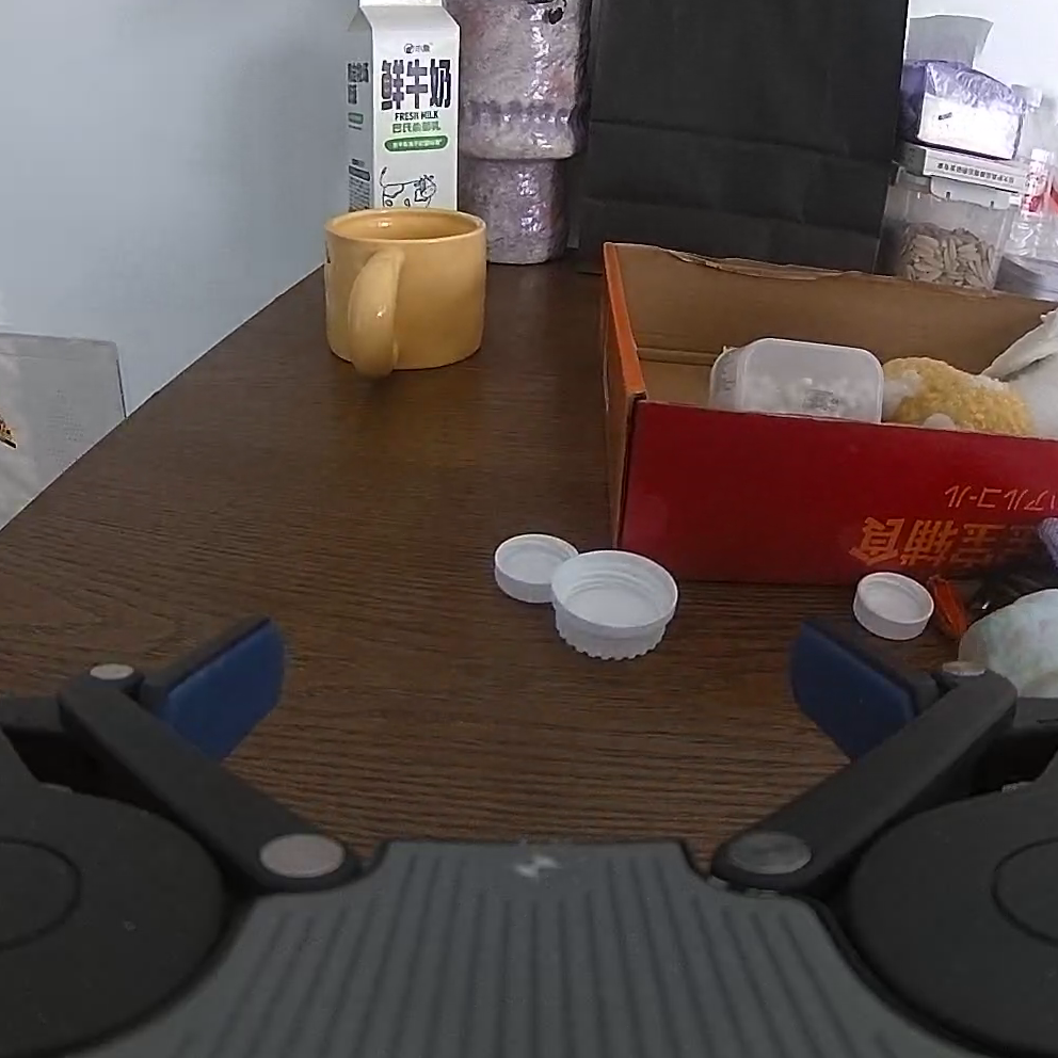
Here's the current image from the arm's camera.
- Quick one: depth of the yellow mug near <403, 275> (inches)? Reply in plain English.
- The distance between the lens and the yellow mug near <403, 275> is 16.4 inches.
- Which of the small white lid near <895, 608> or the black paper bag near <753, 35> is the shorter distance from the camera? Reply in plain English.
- Of the small white lid near <895, 608> and the black paper bag near <753, 35>, the one in front from the camera's view is the small white lid.
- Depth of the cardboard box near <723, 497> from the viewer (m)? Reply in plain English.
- The estimated depth of the cardboard box near <723, 497> from the camera is 0.262 meters.
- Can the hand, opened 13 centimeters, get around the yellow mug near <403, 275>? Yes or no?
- Yes
